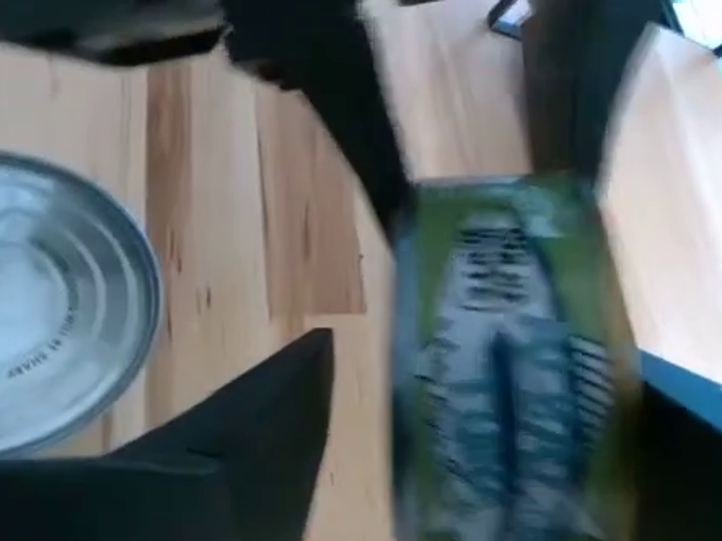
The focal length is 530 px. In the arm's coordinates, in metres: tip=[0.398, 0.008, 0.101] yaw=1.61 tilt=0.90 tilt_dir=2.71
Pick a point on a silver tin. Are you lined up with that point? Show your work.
Silver tin: pixel (20, 274)
Where the gripper would land if it went straight down: (460, 348)
Gap right in the image ≈ -0.089 m
Gap up in the image ≈ 0.027 m
Image right, in the arm's axes = (cos(yaw), sin(yaw)) = (cos(1.61), sin(1.61)) = (-0.039, 0.999)
Image up, in the arm's axes = (-sin(yaw), cos(yaw)) = (-0.999, -0.039)
Move = gap right × image right + gap up × image up = -0.089 × (-0.039, 0.999) + 0.027 × (-0.999, -0.039) = (-0.024, -0.090) m
Target = tip + move = (0.398, 0.008) + (-0.024, -0.090) = (0.374, -0.082) m
Distance to move = √((-0.024)² + (-0.090)²) = 0.093 m
Lined up (within 0.02 m)? 0.093 ≥ 0.02, so no
